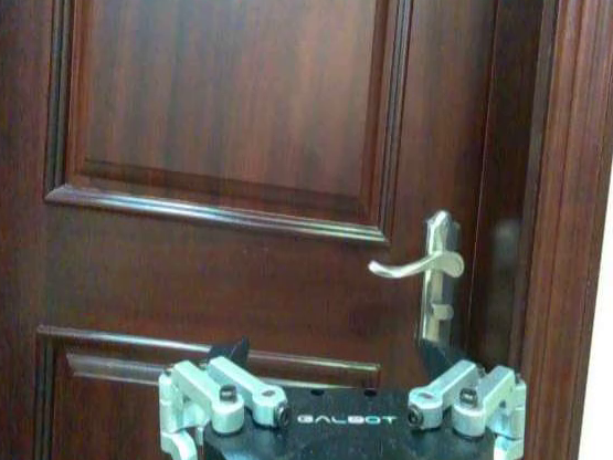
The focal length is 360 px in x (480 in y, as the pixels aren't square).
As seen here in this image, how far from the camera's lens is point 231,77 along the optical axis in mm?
466

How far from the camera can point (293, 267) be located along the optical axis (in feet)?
1.558

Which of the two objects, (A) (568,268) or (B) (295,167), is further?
(B) (295,167)

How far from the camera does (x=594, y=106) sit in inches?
13.95

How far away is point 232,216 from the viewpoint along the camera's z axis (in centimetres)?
47.2

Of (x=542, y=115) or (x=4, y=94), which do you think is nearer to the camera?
(x=542, y=115)

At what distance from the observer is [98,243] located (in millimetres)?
470

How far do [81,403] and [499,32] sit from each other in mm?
647

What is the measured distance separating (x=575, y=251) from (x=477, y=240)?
11.4 centimetres

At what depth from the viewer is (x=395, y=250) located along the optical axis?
1.560 ft

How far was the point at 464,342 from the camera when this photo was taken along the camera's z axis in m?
0.469

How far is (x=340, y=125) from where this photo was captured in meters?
0.469

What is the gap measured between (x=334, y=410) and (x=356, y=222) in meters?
0.340

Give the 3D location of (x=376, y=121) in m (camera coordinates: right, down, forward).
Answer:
(0.092, -0.107, 0.469)

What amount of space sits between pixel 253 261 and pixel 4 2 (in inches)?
15.16

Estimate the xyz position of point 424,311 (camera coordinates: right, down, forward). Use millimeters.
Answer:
(156, 80, 468)

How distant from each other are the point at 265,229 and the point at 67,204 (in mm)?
252

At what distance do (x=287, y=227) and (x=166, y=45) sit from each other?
0.232m

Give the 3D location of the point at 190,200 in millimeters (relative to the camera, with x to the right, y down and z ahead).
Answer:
(-149, -29, 471)

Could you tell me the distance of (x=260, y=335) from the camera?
47.8 cm

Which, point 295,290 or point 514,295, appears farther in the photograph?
point 295,290
